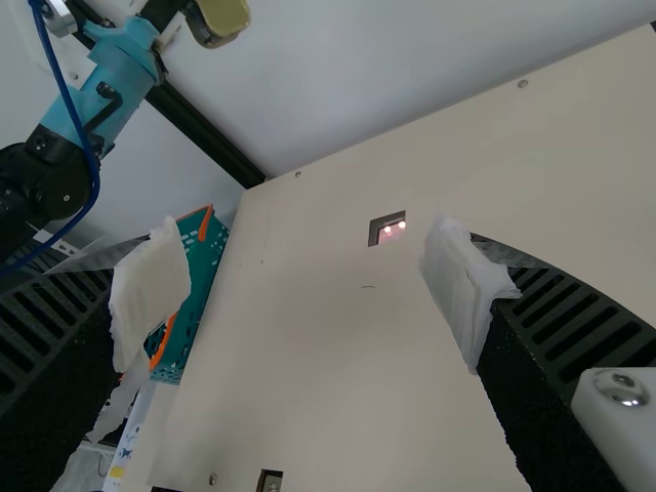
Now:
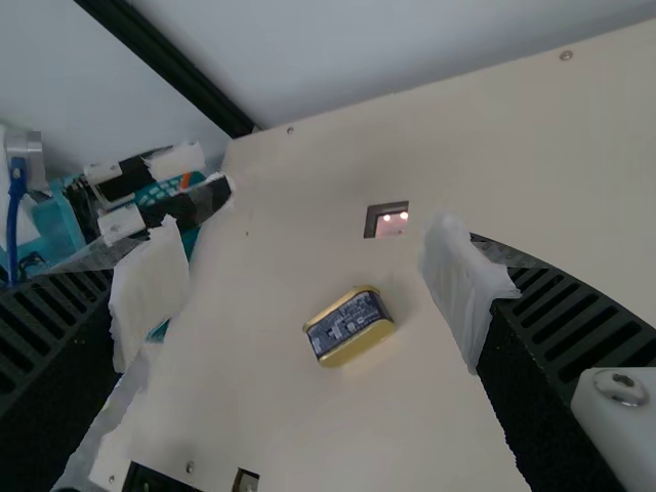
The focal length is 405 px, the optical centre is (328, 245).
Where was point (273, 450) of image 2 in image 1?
[294, 446]
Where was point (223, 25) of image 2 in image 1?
[240, 89]
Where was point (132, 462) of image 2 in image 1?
[154, 487]
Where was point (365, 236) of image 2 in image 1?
[369, 244]
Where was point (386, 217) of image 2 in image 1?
[387, 229]
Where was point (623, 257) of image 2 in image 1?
[588, 224]
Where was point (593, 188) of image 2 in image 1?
[556, 177]
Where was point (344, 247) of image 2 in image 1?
[351, 258]
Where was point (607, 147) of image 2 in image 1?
[562, 146]
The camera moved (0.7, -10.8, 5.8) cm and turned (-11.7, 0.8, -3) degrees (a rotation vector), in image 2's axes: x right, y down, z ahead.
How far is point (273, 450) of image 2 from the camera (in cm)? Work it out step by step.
In image 1: (294, 446)
Lens distortion: small
With the camera's turn undone = (294, 446) rotated by (11.7, -0.8, 3) degrees = (283, 349)
Shift in y = 349 - 450 = -101 px
Pixels from centre = 349 - 245 = 104 px
Depth = (focal length · move down - pixels from centre · move ahead) / shift = (405 · (-10.8) - 104 · 5.8) / (-101) = (-4374 - 603.2) / (-101) = -4977.2 / (-101) = 49.3 cm
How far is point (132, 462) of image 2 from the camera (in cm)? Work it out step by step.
In image 1: (154, 487)
Lens distortion: small
With the camera's turn undone = (154, 487) rotated by (11.7, -0.8, 3) degrees = (154, 378)
Shift in y = 378 - 462 = -84 px
Pixels from centre = 378 - 245 = 133 px
Depth = (focal length · move down - pixels from centre · move ahead) / shift = (405 · (-10.8) - 133 · 5.8) / (-84) = (-4374 - 771.4) / (-84) = -5145.4 / (-84) = 61.3 cm
